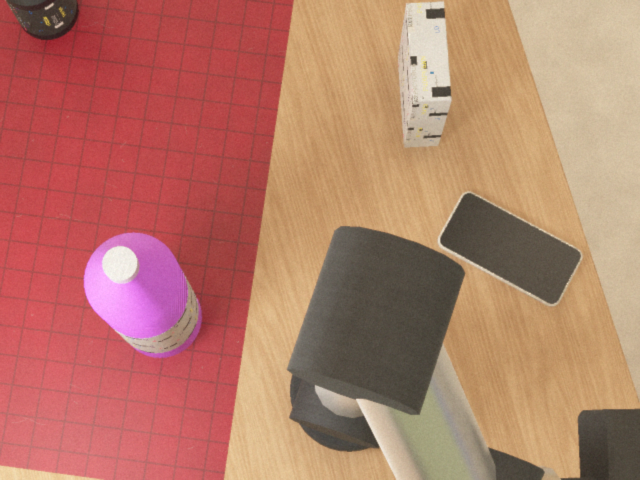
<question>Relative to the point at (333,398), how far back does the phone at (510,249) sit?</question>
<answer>0.29 metres.</answer>
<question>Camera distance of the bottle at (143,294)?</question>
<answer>1.24 metres.</answer>
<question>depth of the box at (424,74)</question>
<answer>1.38 metres.</answer>
